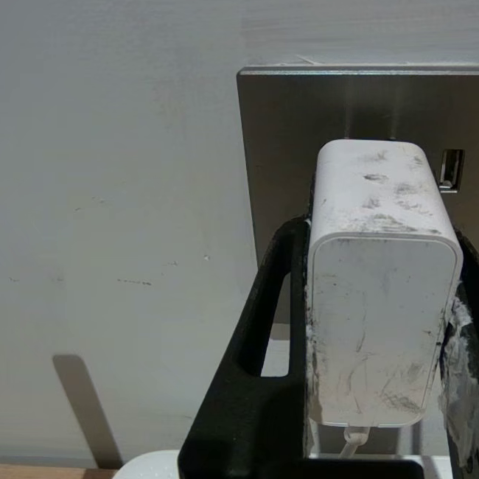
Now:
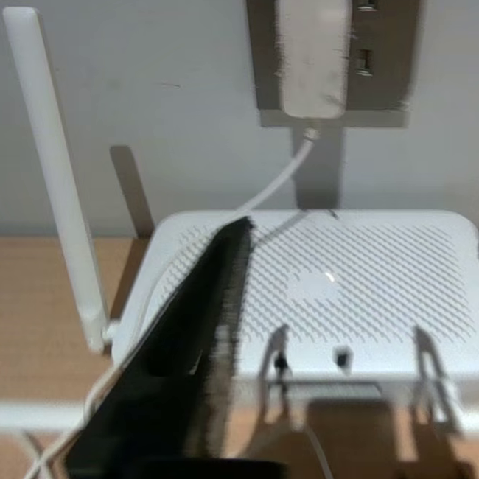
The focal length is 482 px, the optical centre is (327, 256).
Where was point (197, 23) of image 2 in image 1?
[180, 200]
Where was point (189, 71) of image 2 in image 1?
[166, 263]
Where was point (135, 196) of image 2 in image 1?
[90, 416]
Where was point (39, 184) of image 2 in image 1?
out of view
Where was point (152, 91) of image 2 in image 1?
[112, 288]
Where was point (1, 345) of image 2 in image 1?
out of view
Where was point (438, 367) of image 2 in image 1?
out of view
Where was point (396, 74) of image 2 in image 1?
out of view
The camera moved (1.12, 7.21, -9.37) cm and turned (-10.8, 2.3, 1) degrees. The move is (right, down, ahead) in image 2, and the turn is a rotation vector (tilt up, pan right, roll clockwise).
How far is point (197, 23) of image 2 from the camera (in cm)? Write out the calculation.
In image 1: (180, 200)
Lens distortion: small
With the camera's turn undone = (180, 200) rotated by (10.8, -2.3, -1) degrees = (150, 106)
Shift in y = 106 - 23 = 83 px
Pixels from centre = 106 - 256 = -150 px
Depth = (focal length * move down - pixels from centre * move ahead) / shift = (482 * 7.21 - (-150) * (-9.37)) / 83 = (3475.22 - 1405.5) / 83 = 2069.72 / 83 = 24.9 cm
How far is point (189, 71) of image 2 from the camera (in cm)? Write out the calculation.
In image 1: (166, 263)
Lens distortion: small
With the camera's turn undone = (166, 263) rotated by (10.8, -2.3, -1) degrees = (141, 174)
Shift in y = 174 - 71 = 103 px
Pixels from centre = 174 - 256 = -82 px
Depth = (focal length * move down - pixels from centre * move ahead) / shift = (482 * 7.21 - (-82) * (-9.37)) / 103 = (3475.22 - 768.34) / 103 = 2706.88 / 103 = 26.3 cm
